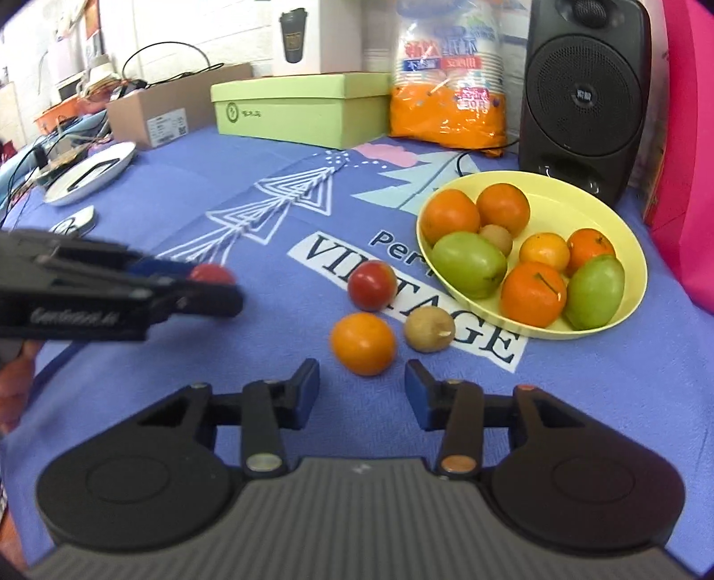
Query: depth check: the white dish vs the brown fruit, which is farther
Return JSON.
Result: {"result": "white dish"}
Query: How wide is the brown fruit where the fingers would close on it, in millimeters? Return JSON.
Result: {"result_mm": 28}
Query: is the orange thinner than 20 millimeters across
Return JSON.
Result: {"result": false}
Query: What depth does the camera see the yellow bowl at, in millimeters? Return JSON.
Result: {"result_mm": 240}
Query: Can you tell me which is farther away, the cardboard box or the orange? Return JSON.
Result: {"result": "cardboard box"}
